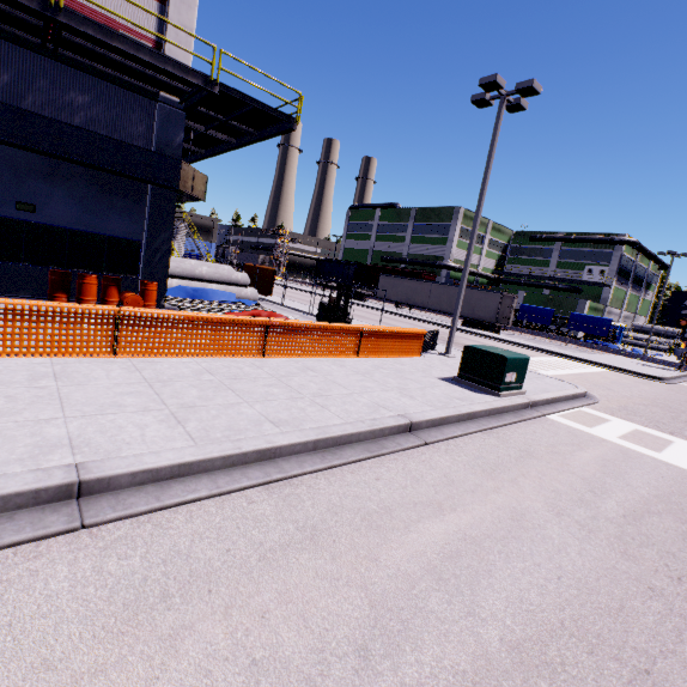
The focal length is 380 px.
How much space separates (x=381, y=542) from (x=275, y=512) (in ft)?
3.82

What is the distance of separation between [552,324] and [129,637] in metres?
57.4

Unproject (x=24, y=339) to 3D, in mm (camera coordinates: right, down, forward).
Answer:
(-5582, -80, 6745)

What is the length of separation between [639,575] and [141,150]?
52.4ft

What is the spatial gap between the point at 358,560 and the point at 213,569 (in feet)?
4.34

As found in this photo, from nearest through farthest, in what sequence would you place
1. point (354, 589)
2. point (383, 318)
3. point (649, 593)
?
point (354, 589)
point (649, 593)
point (383, 318)

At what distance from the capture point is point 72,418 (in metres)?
4.94

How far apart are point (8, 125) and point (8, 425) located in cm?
1088

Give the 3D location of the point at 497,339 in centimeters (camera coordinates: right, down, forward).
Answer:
(1146, -34, 2842)

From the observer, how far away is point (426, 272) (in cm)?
5206

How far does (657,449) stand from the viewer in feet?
29.3

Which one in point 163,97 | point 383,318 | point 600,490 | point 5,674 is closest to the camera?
point 5,674

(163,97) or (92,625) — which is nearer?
(92,625)

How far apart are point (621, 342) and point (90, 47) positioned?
2713 inches

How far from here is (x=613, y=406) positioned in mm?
12794

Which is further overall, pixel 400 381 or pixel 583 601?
pixel 400 381

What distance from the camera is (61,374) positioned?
6.35m

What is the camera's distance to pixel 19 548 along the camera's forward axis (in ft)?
10.5

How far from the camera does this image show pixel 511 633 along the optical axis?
10.5 feet

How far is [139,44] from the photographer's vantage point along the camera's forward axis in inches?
418

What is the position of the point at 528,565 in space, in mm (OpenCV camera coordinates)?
(1954, 2339, 4092)

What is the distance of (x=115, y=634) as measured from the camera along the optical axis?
265 cm

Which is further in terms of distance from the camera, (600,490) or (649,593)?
(600,490)
